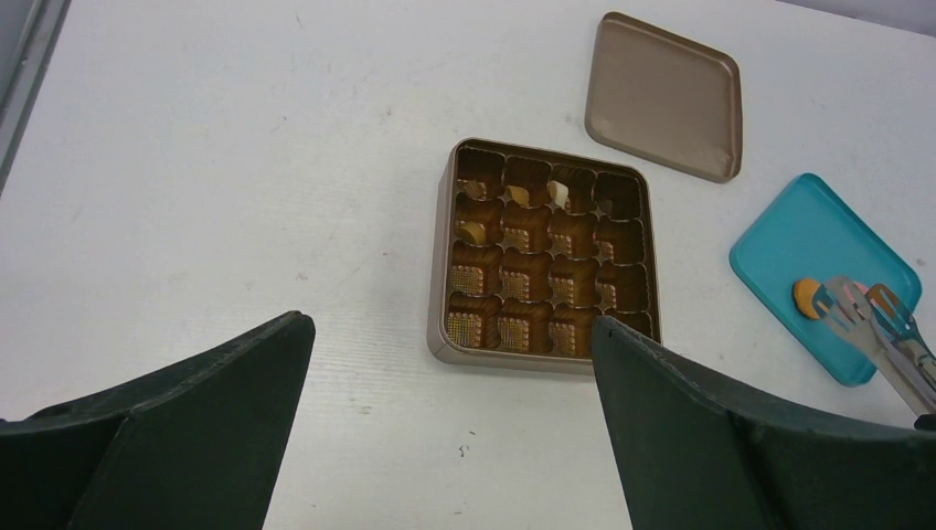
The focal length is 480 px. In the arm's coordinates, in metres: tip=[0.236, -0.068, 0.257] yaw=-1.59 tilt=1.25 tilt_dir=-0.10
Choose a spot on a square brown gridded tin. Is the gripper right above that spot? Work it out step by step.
Square brown gridded tin: pixel (544, 262)
Where the gripper would land: (386, 398)
Gap right in the image ~ 0.127 m
Gap up in the image ~ 0.117 m
Image right, in the arm's axes = (cos(yaw), sin(yaw)) = (cos(-1.59), sin(-1.59)) = (-0.019, -1.000)
Image up, in the arm's axes = (-sin(yaw), cos(yaw)) = (1.000, -0.019)
Move = gap right * image right + gap up * image up = 0.127 * (-0.019, -1.000) + 0.117 * (1.000, -0.019) = (0.115, -0.129) m
New position = tip + move = (0.236, -0.068) + (0.115, -0.129) = (0.351, -0.197) m
Distance to move = sqrt(0.115**2 + (-0.129)**2) = 0.173 m
Lined up (within 0.02 m)? 0.173 >= 0.02, so no
